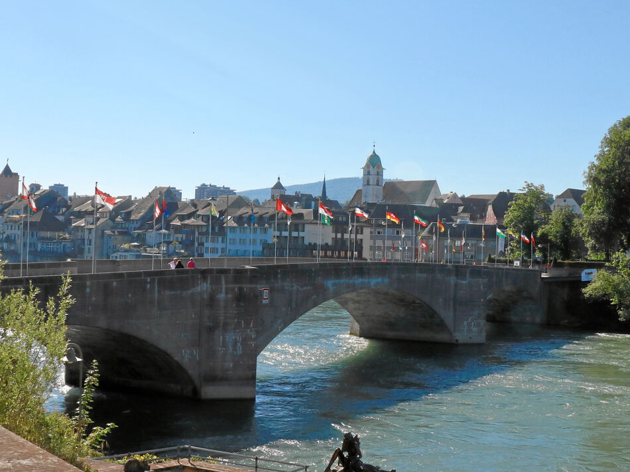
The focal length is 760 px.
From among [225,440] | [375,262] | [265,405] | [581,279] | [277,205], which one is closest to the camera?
[225,440]

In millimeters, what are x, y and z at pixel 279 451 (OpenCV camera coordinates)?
(-1201, 7332, 25969)

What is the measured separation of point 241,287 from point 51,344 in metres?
21.5

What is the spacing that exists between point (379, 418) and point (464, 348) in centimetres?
2375

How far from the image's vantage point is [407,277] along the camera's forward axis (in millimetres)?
50830

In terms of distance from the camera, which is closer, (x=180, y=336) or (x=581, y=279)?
(x=180, y=336)

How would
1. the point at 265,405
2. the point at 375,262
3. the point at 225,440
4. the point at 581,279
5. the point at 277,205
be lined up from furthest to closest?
1. the point at 581,279
2. the point at 375,262
3. the point at 277,205
4. the point at 265,405
5. the point at 225,440

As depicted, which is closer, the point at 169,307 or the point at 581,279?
the point at 169,307

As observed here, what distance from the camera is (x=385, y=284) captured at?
48.4 m

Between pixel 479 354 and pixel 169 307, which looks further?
pixel 479 354

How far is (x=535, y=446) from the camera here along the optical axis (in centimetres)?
2760

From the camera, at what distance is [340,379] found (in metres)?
40.6

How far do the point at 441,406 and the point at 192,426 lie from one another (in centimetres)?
1138

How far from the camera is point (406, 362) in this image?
47464 millimetres

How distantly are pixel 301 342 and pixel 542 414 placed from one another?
2357 centimetres

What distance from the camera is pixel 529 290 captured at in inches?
2633

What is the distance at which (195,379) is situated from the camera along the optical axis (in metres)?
32.6

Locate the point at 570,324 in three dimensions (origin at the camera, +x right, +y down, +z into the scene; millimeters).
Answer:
(22782, 7871, 67892)

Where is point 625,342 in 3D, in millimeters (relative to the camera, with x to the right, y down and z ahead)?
(23305, 7986, 57296)

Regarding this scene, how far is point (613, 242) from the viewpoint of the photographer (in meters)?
69.1

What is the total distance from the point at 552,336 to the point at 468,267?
411 inches

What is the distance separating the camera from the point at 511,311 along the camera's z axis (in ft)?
231

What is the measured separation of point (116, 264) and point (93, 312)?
1157 cm
